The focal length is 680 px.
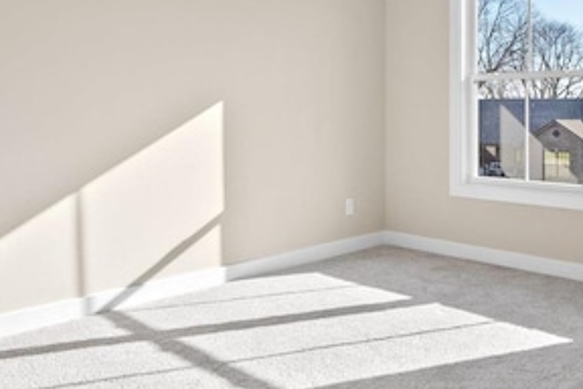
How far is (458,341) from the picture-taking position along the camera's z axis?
11.3ft

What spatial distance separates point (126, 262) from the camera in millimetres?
3967

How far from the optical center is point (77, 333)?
3.51 metres

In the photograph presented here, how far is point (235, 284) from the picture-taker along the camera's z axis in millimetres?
4460

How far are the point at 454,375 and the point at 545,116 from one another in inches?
99.5

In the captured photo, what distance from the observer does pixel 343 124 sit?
208 inches

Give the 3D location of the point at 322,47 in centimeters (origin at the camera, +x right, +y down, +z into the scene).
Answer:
(24, -112, 505)

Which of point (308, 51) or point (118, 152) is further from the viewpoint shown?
point (308, 51)

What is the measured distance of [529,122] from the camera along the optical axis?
195 inches

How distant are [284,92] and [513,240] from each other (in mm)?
1943

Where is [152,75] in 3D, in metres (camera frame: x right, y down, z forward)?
(-0.83, -0.71, 3.97)

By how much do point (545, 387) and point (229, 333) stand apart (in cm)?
150

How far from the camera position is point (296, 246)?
16.4 feet

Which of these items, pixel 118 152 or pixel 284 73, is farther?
pixel 284 73

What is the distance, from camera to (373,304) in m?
4.02

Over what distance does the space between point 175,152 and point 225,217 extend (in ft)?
1.99

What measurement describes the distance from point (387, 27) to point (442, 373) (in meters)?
3.28

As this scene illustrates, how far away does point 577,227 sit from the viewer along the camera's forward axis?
4604mm

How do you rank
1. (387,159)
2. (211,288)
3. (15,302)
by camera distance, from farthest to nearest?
(387,159) → (211,288) → (15,302)

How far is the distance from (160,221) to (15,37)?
1.37 metres

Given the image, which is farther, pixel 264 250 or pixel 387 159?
pixel 387 159

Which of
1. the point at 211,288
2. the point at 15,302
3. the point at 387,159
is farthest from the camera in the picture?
the point at 387,159

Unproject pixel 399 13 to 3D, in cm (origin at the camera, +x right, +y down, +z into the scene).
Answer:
(89, -149, 542)
